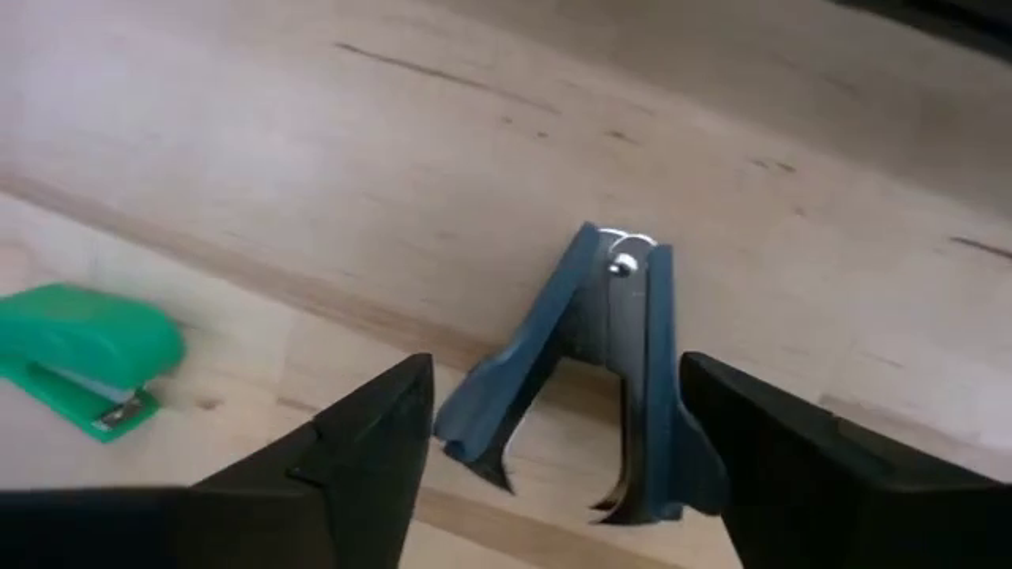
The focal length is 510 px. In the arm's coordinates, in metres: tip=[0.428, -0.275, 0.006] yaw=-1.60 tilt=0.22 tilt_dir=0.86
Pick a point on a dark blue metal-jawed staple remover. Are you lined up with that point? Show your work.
Dark blue metal-jawed staple remover: at (626, 324)
Spot straight below the gripper: (562, 373)
Offset right in the image ≈ 0.013 m
Offset up in the image ≈ 0.013 m
Image right, in the arm's axes = (cos(yaw), sin(yaw)) = (cos(-1.60), sin(-1.60)) = (-0.029, -1.000)
Image up, in the arm's axes = (-sin(yaw), cos(yaw)) = (1.000, -0.029)
Move = offset right × image right + offset up × image up = 0.013 × (-0.029, -1.000) + 0.013 × (1.000, -0.029) = (0.013, -0.013) m
New position = tip + move = (0.428, -0.275) + (0.013, -0.013) = (0.441, -0.288) m
Length of the move = √(0.013² + (-0.013)²) = 0.018 m
Lined up (within 0.02 m)? 0.018 < 0.02, so yes
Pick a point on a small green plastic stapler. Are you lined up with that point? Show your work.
Small green plastic stapler: at (83, 356)
Spot straight below the gripper: (562, 373)
Offset right in the image ≈ -0.101 m
Offset up in the image ≈ 0.003 m
Image right, in the arm's axes = (cos(yaw), sin(yaw)) = (cos(-1.60), sin(-1.60)) = (-0.029, -1.000)
Image up, in the arm's axes = (-sin(yaw), cos(yaw)) = (1.000, -0.029)
Move = offset right × image right + offset up × image up = -0.101 × (-0.029, -1.000) + 0.003 × (1.000, -0.029) = (0.006, 0.101) m
New position = tip + move = (0.428, -0.275) + (0.006, 0.101) = (0.434, -0.174) m
Length of the move = √(0.006² + 0.101²) = 0.101 m
Lined up (within 0.02 m)? 0.101 ≥ 0.02, so no
